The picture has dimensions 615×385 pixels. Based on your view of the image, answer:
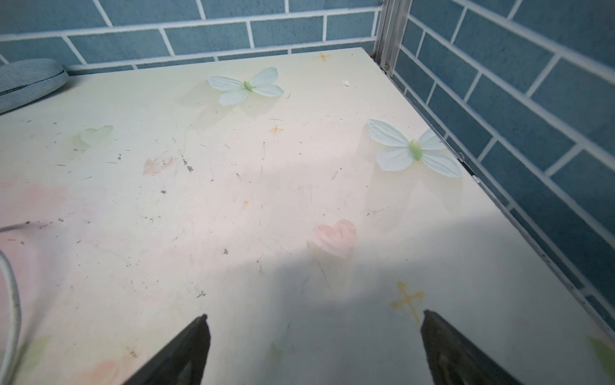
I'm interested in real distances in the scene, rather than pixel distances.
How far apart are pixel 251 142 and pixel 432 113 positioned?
0.287 metres

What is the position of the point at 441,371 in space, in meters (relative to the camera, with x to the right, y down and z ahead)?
(0.049, 0.060, 0.081)

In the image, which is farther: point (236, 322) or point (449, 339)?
point (236, 322)

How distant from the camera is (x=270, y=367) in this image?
0.430 feet

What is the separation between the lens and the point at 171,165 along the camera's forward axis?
0.741 feet

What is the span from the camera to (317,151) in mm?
241

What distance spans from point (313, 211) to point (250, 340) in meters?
0.102

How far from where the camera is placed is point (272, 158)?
9.19 inches

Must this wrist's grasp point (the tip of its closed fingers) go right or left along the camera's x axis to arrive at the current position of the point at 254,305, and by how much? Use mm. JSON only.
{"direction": "left", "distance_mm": 40}

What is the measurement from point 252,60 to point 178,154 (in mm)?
223

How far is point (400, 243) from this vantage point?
0.180m

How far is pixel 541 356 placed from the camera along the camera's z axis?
0.137m

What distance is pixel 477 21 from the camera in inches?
10.09

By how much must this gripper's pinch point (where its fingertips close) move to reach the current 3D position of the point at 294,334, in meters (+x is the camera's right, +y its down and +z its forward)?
(-0.011, 0.031, 0.046)

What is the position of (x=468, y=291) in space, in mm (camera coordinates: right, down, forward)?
(116, 63, 159)

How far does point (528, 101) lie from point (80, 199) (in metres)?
0.439

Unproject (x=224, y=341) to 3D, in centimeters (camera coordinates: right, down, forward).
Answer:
(-5.5, 8.4, 13.8)

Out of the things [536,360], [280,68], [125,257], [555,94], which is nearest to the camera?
[536,360]

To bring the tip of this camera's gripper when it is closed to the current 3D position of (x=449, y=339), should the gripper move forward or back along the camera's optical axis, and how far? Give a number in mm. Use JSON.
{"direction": "back", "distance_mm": 19}

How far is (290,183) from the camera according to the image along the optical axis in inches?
8.40

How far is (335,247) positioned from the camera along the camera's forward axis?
176 millimetres

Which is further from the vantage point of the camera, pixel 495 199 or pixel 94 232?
pixel 495 199

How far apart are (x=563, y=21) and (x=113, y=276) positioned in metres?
0.408

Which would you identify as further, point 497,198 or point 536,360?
point 497,198

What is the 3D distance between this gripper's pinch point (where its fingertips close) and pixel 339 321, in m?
0.060

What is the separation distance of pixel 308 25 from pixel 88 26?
31.3 cm

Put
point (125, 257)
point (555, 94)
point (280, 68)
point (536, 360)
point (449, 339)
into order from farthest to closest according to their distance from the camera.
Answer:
point (280, 68) → point (555, 94) → point (125, 257) → point (536, 360) → point (449, 339)
